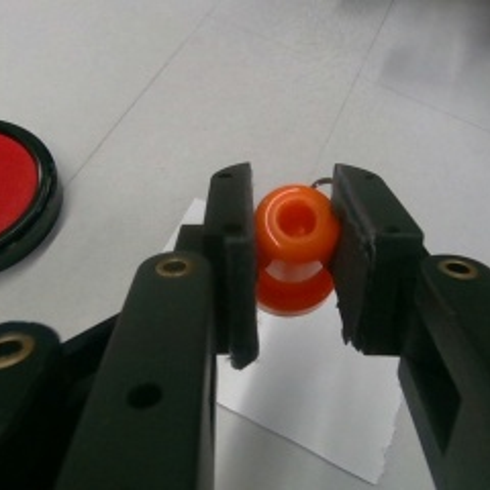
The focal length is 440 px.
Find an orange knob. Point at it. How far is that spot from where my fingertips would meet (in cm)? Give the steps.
Where the fingertips would meet: at (281, 226), depth ≈ 10.8 cm
Orange knob: at (295, 219), depth ≈ 9.8 cm
Forward = object depth − fingertip depth = 9.8 − 10.8 = -1.0 cm
Right of the fingertips ≈ 0.3 cm
Down from the fingertips ≈ -0.1 cm
Distance = √(forward² + right² + down²) = √((-1.0)² + 0.3² + (-0.1)²) = 1.0 cm
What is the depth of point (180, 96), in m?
0.217
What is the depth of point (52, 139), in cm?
19.5
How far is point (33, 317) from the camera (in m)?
0.158
